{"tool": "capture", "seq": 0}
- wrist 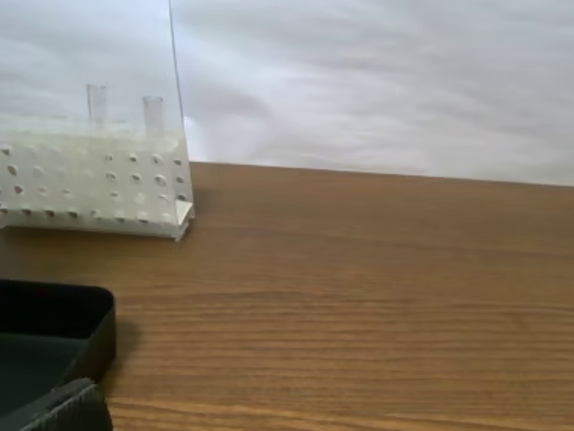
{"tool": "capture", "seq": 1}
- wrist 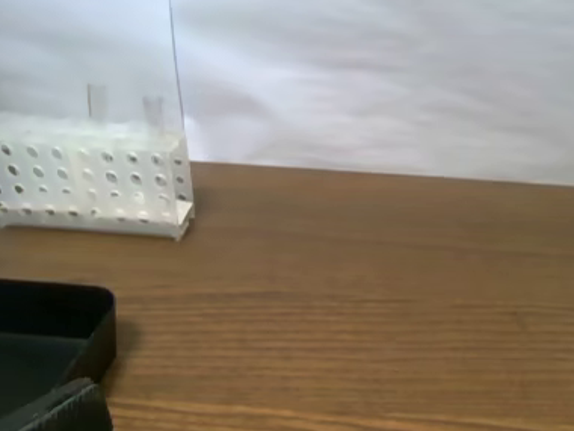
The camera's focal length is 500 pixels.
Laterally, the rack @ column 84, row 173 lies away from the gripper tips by 255 mm to the left.
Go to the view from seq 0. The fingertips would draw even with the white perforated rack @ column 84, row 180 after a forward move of 321 mm.
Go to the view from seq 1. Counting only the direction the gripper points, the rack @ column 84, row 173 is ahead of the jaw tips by 322 mm.
